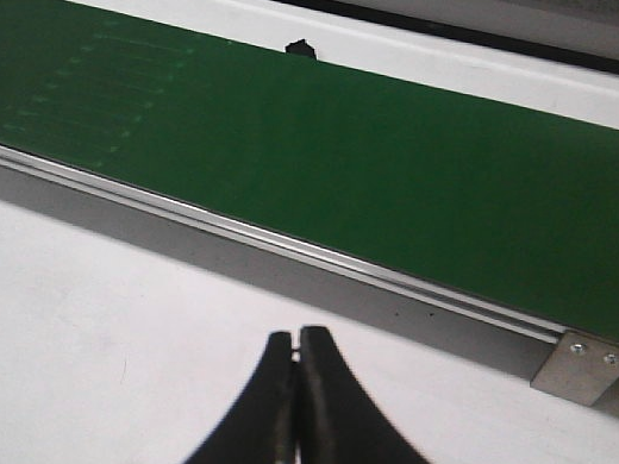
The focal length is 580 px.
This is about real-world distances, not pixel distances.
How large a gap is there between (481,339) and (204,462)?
31.7 centimetres

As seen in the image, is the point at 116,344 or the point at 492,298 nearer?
the point at 492,298

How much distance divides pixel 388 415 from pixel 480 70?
1.040ft

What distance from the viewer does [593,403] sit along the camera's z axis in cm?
33.8

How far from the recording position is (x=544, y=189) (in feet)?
1.122

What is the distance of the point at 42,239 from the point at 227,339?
158mm

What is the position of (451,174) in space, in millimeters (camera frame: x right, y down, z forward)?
(84, -34, 349)

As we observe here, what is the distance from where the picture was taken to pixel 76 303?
382 millimetres

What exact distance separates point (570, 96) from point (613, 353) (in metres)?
0.270

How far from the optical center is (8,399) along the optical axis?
1.134ft

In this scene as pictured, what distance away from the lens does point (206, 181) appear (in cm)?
34.9

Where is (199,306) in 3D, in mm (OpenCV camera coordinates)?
(-71, 48, 380)

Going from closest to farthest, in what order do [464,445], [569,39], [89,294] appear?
[464,445], [89,294], [569,39]

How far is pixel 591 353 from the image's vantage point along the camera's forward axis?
296 mm

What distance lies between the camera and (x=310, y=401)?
88mm

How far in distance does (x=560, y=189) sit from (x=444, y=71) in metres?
0.207

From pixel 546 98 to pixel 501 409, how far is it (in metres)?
0.274

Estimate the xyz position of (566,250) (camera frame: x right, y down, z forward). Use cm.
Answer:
(13.6, 1.0, 31.7)

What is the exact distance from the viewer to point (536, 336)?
0.303m

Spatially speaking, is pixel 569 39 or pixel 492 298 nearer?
pixel 492 298

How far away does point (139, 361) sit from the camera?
358 mm

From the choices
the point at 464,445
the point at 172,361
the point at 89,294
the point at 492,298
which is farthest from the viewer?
the point at 89,294

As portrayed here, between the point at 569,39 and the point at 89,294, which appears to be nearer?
the point at 89,294
